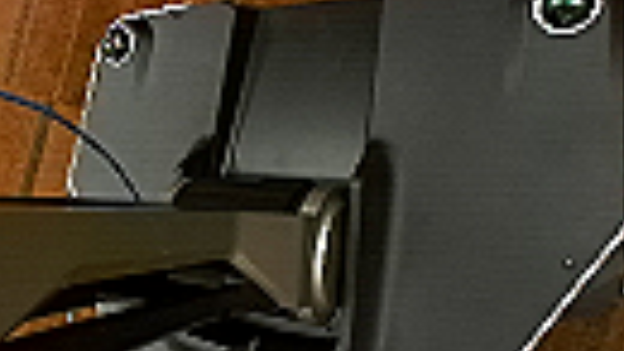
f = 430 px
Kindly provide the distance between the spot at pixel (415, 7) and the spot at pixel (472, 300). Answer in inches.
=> 11.7
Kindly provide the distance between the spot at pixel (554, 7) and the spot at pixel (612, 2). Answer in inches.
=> 1.8
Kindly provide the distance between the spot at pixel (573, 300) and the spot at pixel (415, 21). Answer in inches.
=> 11.9
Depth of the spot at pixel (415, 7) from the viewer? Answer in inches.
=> 17.7
